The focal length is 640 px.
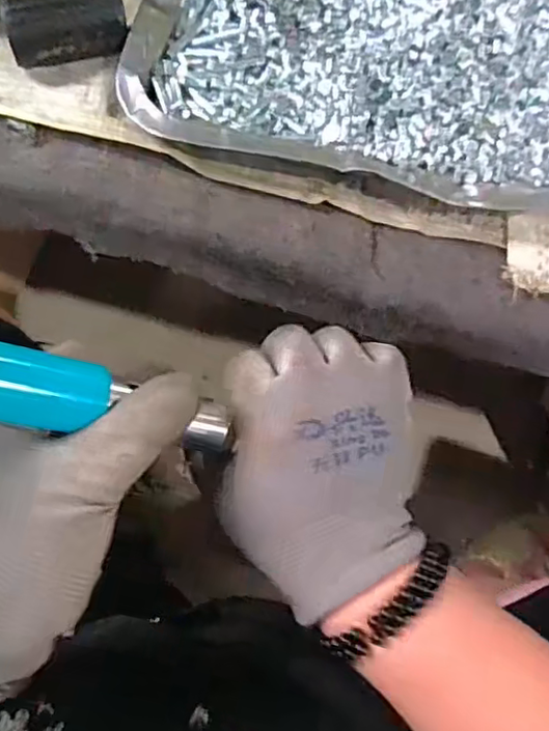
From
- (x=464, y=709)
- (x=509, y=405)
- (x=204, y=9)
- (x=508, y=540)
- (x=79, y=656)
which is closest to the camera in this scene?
(x=464, y=709)

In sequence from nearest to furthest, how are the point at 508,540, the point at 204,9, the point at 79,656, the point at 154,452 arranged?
1. the point at 154,452
2. the point at 79,656
3. the point at 204,9
4. the point at 508,540

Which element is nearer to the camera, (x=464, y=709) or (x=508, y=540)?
(x=464, y=709)

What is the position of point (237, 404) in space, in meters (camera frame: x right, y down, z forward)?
(-0.018, 0.017, 0.280)

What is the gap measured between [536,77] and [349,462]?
0.22 meters

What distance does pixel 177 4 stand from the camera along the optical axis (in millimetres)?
345

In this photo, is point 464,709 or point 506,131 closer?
point 464,709

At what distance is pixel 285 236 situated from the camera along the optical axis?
12.98 inches

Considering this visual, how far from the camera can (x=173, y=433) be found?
0.822ft

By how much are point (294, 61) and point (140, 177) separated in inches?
3.99

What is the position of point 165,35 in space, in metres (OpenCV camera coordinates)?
(-0.059, -0.174, 0.335)

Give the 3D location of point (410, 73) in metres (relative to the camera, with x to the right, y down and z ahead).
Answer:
(0.066, -0.146, 0.331)

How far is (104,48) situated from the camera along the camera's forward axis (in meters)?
0.34

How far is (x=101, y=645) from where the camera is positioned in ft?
1.06

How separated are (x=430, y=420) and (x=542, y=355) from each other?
61.0 cm

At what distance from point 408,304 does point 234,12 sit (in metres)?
0.18

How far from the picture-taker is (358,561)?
277 mm

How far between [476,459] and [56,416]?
0.77m

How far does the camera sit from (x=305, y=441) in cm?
26.5

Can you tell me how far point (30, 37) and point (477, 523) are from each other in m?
0.81

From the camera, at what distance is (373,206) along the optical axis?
33.6 cm

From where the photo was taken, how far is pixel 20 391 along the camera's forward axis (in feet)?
0.76

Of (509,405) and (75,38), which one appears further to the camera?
(509,405)
